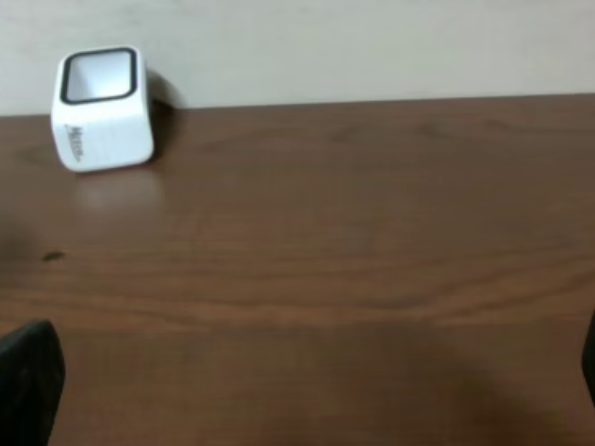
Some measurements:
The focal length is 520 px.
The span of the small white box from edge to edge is eighty-five millimetres.
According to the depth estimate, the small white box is four hundred seventy-one millimetres from the camera.
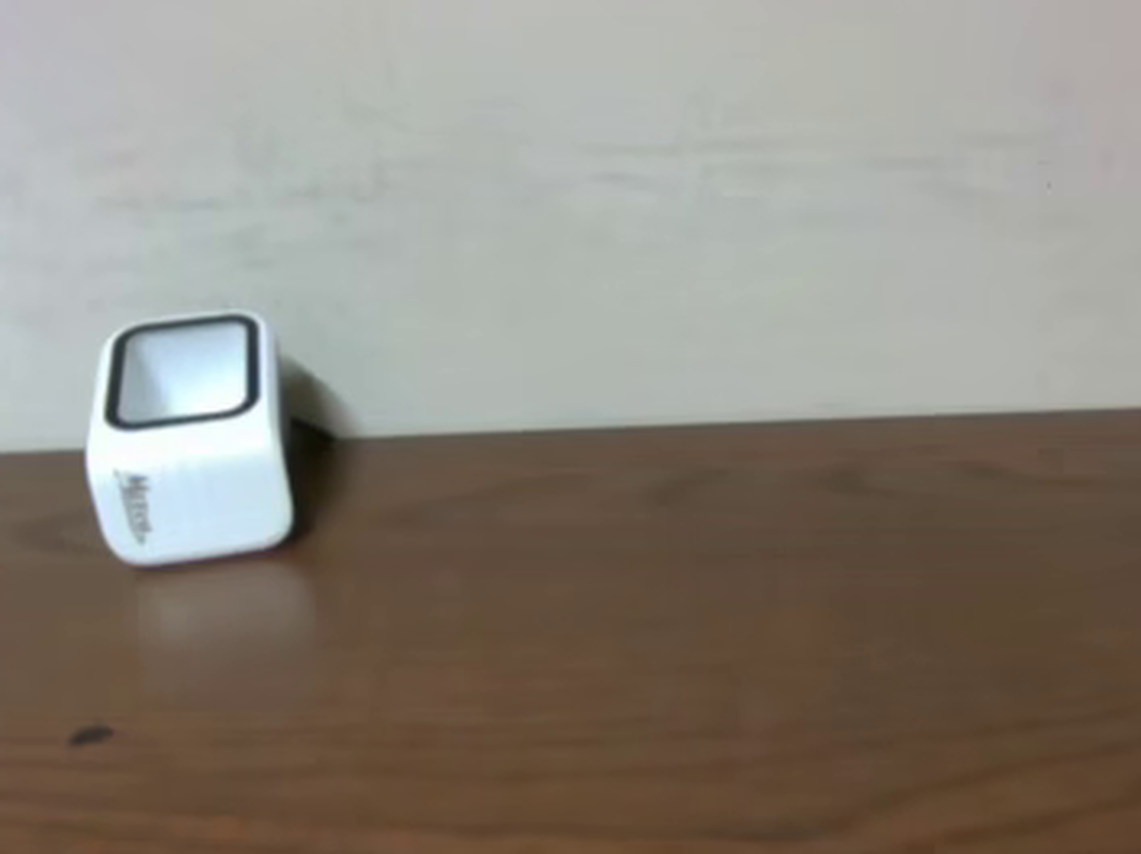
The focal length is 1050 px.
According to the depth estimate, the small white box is four hundred seventy-six millimetres from the camera.
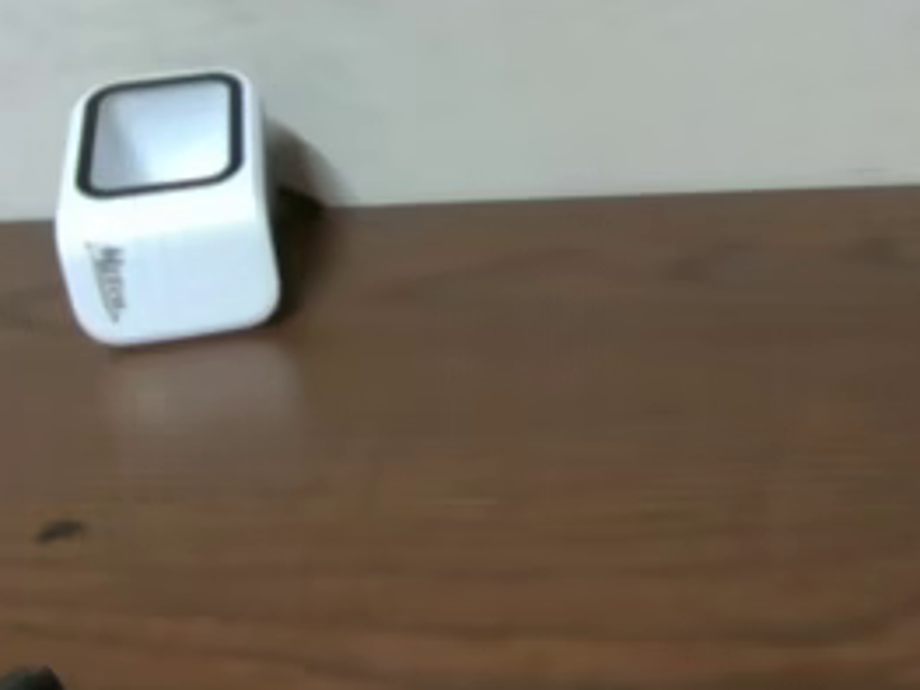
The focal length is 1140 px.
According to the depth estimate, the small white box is four hundred sixty-eight millimetres from the camera.
